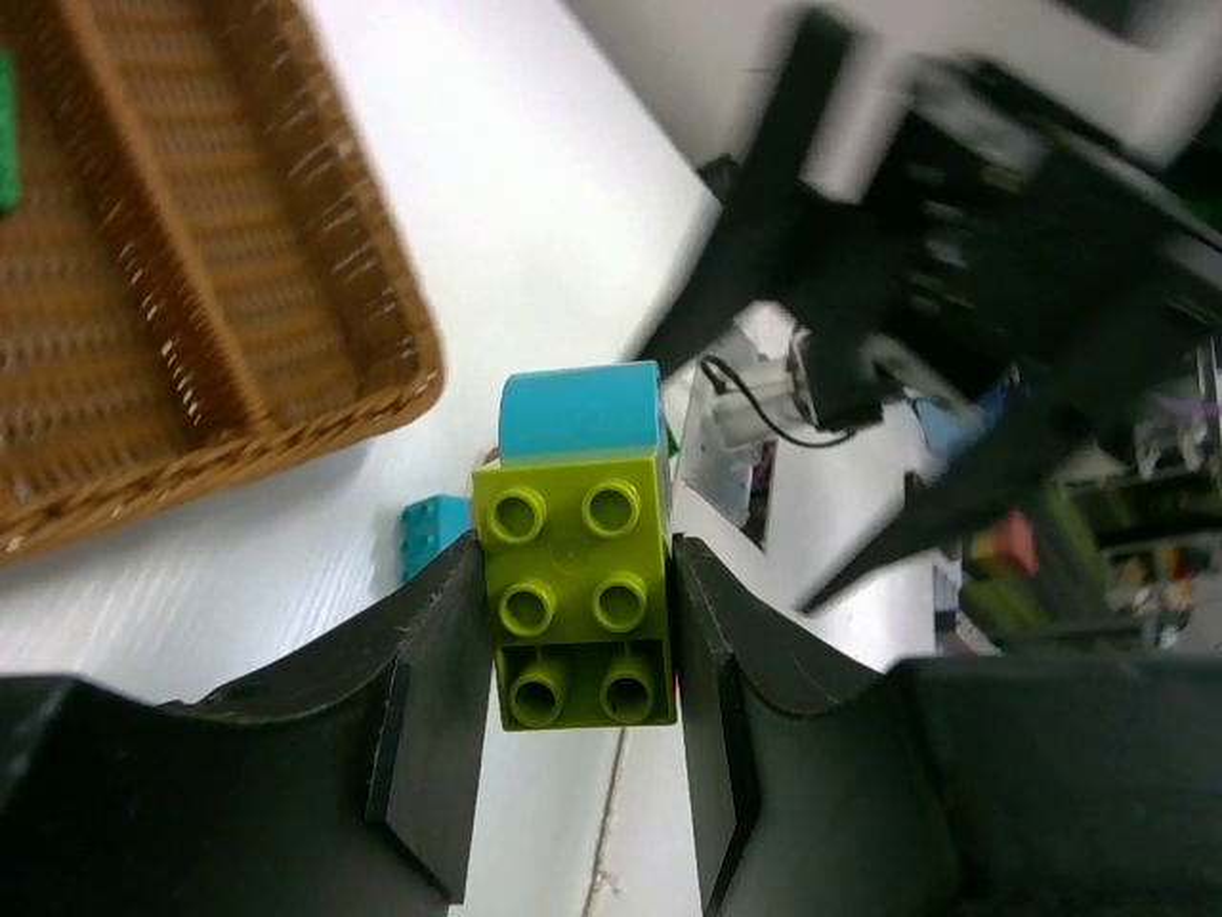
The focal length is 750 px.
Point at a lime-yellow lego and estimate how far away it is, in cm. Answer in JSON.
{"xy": [575, 602], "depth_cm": 13.0}
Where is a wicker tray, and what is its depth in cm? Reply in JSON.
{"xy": [193, 287], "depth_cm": 28.5}
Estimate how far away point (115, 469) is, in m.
0.296
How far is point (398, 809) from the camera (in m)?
0.080
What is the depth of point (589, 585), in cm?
12.9
